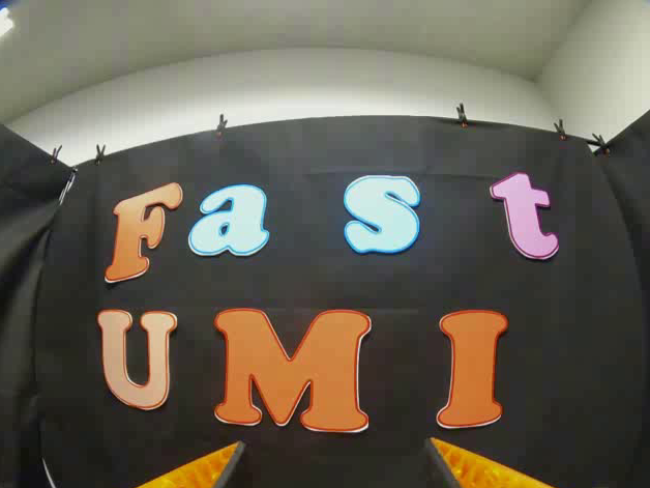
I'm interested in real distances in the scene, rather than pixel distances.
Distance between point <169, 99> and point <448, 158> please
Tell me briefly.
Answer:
Taking depth into account, point <169, 99> and point <448, 158> are 132.7cm apart.
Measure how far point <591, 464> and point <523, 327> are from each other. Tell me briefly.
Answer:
The estimated distance from point <523, 327> to point <591, 464> is 52.5cm.
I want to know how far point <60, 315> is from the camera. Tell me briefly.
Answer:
From the lens, point <60, 315> is about 95.0cm away.
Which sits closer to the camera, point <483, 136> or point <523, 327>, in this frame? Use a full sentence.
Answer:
Looking at point <483, 136> and point <523, 327>, what sits nearer the lens is point <523, 327>.
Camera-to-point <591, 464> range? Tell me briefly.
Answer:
The distance between the lens and point <591, 464> is 50.4cm.
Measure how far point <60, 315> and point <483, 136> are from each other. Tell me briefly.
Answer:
Point <60, 315> and point <483, 136> sit about 168.3cm from each other.
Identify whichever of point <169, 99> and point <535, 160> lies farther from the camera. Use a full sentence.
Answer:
Of point <169, 99> and point <535, 160>, the one with the larger depth is point <169, 99>.
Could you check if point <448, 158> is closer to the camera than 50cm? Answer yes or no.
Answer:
No
